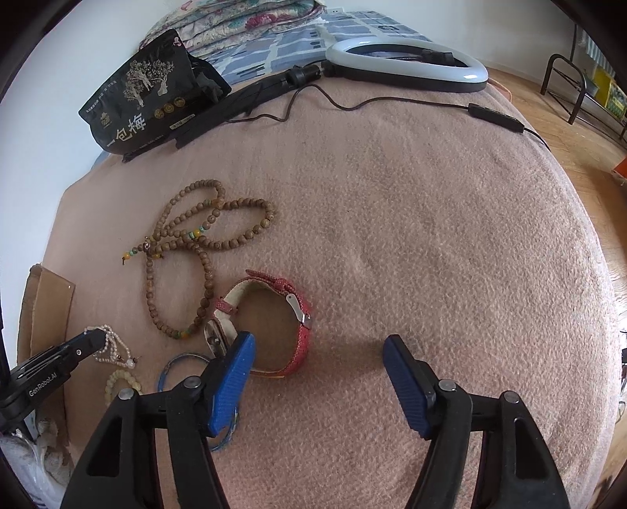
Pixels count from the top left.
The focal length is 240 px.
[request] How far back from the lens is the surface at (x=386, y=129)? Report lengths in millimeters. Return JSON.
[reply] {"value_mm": 185}
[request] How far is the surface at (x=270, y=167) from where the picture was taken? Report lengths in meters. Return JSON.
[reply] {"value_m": 0.192}
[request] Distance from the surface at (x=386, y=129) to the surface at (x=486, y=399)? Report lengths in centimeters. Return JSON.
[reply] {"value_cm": 21.5}
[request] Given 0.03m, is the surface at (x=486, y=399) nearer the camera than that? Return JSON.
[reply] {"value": false}
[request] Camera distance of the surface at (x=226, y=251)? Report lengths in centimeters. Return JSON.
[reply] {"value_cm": 16.7}
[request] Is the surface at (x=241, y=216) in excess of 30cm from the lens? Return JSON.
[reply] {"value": false}
